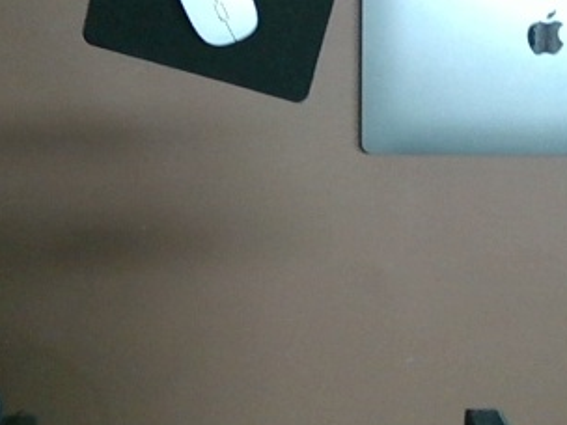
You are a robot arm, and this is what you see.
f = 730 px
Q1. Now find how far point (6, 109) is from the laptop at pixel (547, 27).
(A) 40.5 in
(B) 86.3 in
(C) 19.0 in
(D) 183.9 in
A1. C

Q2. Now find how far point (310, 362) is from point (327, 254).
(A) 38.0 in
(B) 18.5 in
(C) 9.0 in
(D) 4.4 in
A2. D

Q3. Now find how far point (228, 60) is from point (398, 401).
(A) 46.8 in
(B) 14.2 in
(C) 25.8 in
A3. B

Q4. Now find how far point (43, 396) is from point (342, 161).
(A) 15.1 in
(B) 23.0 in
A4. A

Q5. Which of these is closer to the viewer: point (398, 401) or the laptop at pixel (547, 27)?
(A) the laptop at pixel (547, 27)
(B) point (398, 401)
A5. A

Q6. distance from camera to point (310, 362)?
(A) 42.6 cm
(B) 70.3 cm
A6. B

